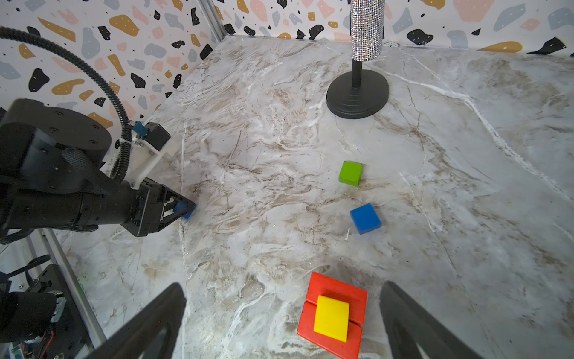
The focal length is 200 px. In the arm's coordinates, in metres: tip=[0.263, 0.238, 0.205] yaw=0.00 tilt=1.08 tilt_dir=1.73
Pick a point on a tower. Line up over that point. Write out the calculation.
Tower: pixel (332, 313)
Going straight down, the gripper lands at: (318, 307)
Offset right in the picture ≈ 0.012 m
Offset up in the picture ≈ -0.005 m
Picture right, in the arm's axes = (cos(yaw), sin(yaw)) = (cos(0.00), sin(0.00)) = (1.000, 0.000)
Picture up, in the arm's axes = (-sin(yaw), cos(yaw)) = (0.000, 1.000)
Move = offset right × picture right + offset up × picture up = 0.012 × (1.000, 0.000) + (-0.005) × (0.000, 1.000) = (0.012, -0.005) m
New position = tip + move = (0.263, 0.238) + (0.012, -0.005) = (0.275, 0.233) m
Length of the move = √(0.012² + (-0.005)²) = 0.013 m
Lined up before moving (within 0.02 m)? 0.013 < 0.02, so yes
